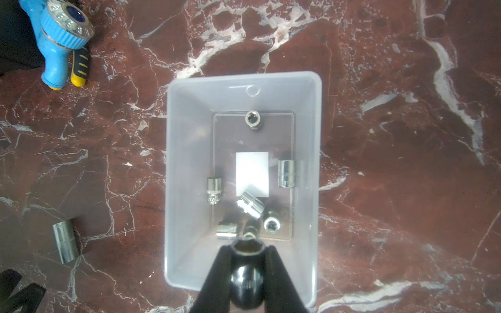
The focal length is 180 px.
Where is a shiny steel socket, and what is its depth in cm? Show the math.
Position in the image: (249, 203)
Edge pixels: (240, 197), (262, 213)
Size in pixels = √((262 - 240)² + (213 - 197)²) = 27 px
True size ≈ 2.6 cm
Distance = focal length · true size / size in pixels = 180 · 2.6 / 27 = 17.3 cm
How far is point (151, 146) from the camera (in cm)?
21.6
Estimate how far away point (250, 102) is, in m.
0.163
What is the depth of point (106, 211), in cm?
22.7
